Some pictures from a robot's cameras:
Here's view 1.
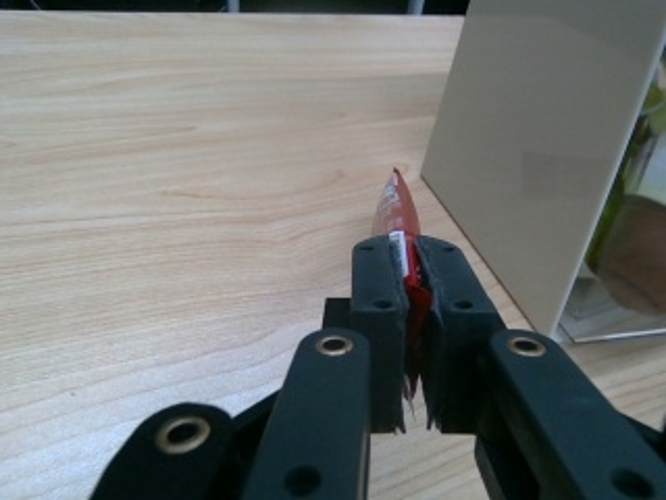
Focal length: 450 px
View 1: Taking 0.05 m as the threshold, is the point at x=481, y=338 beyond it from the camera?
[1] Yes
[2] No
1

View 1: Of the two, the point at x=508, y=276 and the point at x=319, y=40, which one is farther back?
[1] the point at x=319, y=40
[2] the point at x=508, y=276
1

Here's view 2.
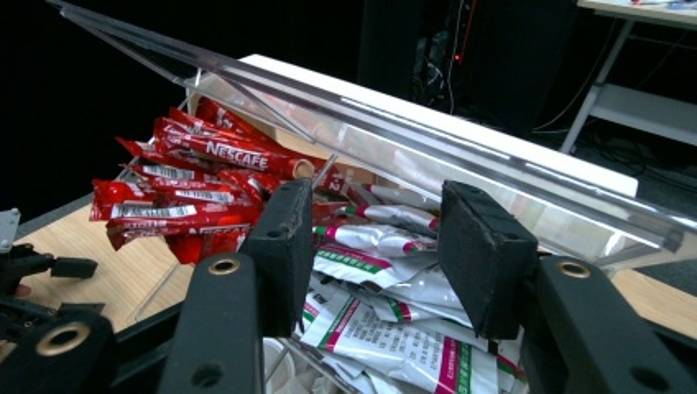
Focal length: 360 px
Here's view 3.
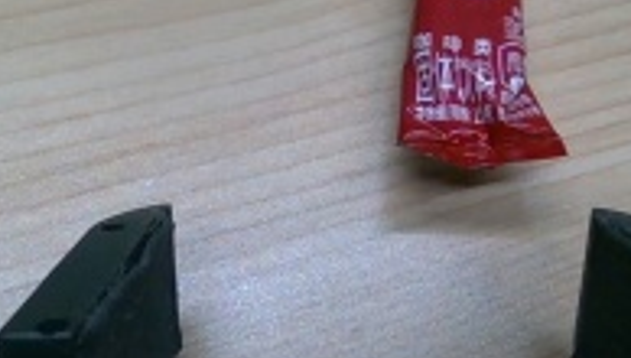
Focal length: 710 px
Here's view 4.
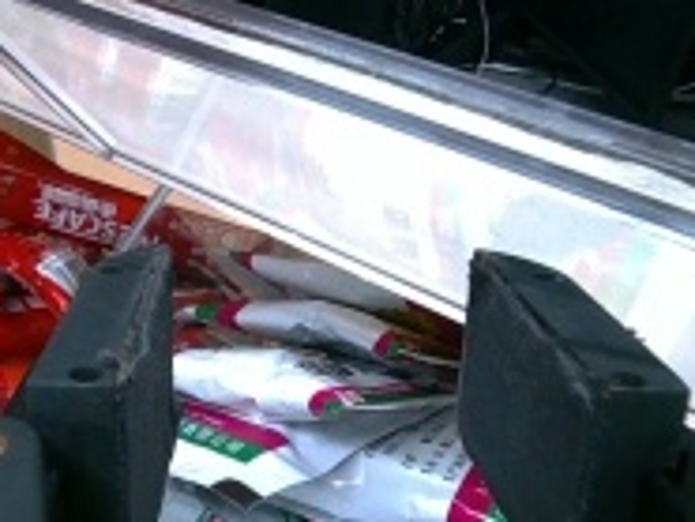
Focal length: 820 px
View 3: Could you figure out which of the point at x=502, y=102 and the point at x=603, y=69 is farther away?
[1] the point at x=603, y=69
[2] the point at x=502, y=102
1

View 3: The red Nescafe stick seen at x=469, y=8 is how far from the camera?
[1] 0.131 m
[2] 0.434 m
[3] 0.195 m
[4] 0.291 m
1

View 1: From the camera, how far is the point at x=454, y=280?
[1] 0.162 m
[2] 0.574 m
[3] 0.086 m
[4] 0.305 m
3

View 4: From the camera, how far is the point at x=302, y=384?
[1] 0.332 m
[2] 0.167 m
2

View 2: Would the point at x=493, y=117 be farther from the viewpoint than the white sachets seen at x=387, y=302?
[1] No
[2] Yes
2

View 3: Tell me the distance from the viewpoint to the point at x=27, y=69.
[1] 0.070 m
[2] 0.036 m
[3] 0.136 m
3

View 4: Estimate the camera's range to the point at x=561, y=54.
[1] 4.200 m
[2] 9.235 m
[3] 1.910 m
3

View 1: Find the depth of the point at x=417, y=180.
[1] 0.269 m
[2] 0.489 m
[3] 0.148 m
1

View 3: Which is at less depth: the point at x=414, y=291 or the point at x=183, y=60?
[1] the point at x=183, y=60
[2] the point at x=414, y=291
2

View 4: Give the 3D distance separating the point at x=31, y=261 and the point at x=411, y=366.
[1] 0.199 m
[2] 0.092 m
2

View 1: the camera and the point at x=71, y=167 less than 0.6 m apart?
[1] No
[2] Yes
2

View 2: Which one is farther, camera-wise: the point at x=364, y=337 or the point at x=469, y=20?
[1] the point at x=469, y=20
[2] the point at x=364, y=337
1

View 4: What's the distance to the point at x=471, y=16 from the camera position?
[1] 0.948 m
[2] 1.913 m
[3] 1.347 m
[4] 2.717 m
2

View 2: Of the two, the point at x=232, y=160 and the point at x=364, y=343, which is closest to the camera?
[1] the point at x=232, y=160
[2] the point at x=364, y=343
2

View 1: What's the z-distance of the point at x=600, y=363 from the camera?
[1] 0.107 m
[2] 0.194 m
2

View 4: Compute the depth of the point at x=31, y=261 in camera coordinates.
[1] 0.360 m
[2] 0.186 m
2

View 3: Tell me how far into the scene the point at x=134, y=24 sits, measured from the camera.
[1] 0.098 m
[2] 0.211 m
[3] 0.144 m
3

